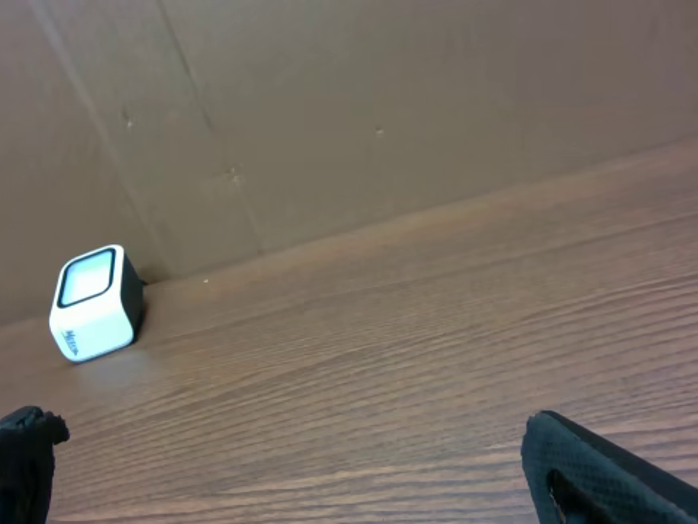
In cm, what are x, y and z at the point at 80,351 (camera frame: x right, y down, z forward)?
(-31.4, 10.5, 52.0)

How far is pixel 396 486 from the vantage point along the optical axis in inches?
11.31

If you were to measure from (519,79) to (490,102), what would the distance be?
0.125 feet

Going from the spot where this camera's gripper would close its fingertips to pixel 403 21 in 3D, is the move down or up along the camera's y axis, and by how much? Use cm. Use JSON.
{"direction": "up", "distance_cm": 29.9}

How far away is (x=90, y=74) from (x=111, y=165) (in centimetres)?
11.4

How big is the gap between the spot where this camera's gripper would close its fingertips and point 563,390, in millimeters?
273

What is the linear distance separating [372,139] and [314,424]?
1.200ft

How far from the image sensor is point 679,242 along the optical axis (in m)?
0.42

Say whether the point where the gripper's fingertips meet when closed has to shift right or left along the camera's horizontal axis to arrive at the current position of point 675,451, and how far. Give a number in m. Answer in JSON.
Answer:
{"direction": "right", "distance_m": 0.181}

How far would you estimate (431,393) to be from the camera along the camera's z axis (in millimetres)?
346

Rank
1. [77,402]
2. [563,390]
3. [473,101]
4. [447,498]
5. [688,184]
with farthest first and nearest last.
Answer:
[473,101] → [688,184] → [77,402] → [563,390] → [447,498]

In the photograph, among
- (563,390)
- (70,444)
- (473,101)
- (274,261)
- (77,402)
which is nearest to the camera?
(563,390)

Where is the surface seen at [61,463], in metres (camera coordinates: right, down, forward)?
(-0.248, 0.175, 0.382)

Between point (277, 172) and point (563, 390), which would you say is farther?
point (277, 172)

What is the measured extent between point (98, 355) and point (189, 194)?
23.6cm

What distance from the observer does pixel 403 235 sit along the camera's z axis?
1.908 feet

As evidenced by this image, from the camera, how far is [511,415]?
31.2 cm

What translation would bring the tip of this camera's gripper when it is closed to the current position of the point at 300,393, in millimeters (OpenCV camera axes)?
(-30, 72, 287)

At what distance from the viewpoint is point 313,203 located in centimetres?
62.8

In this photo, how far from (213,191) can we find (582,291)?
0.45m

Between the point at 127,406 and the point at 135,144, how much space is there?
33.5cm

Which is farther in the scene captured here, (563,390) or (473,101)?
(473,101)

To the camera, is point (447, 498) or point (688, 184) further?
point (688, 184)

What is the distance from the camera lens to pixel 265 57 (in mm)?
537

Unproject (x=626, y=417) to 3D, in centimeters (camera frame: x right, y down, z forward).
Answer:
(16.0, 9.0, 29.1)

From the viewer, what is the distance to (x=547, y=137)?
59.1 cm

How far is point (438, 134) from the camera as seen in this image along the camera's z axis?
23.07 inches
